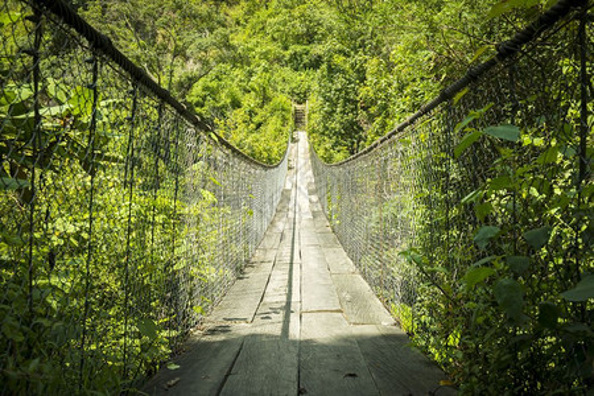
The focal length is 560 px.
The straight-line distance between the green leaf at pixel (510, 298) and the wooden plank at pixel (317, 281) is 2.26m.
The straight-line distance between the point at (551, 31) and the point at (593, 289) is 0.65m.
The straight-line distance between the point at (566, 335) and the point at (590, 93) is 0.57m.
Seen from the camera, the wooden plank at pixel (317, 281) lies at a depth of 3.52m.
